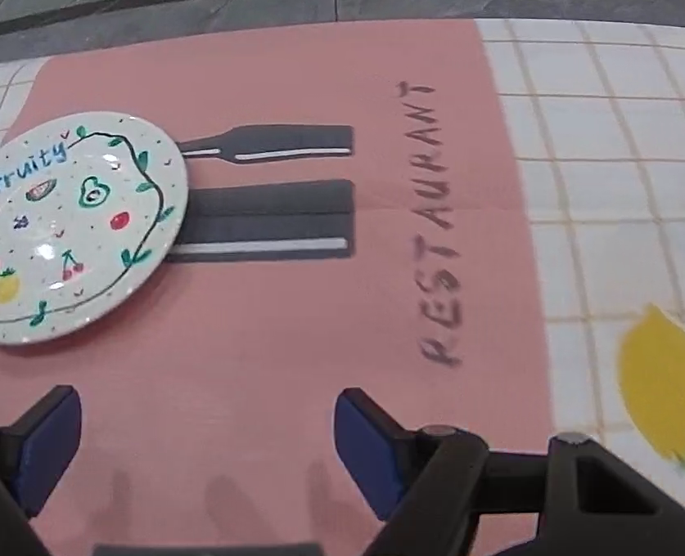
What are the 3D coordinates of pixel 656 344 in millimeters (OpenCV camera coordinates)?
(139, 29, 241)

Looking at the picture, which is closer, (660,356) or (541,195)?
(660,356)

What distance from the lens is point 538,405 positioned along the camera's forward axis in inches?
9.19

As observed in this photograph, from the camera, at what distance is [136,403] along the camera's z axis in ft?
0.80

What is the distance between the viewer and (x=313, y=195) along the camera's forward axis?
0.955 ft

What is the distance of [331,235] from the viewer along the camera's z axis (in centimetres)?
27.9

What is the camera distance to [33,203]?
296 millimetres

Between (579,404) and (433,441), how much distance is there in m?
0.16

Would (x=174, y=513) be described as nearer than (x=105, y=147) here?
Yes

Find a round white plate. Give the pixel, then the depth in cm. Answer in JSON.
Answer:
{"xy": [62, 235], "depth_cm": 28.4}

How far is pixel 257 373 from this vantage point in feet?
0.81

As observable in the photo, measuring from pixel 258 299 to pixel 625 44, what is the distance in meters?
0.28

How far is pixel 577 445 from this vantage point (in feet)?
0.30

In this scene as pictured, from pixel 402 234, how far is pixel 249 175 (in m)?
0.08

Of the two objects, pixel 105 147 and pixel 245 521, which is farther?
pixel 105 147

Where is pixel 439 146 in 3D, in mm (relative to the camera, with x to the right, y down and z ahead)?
(50, -65, 302)

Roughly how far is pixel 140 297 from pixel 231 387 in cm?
6.4

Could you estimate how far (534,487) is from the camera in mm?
88
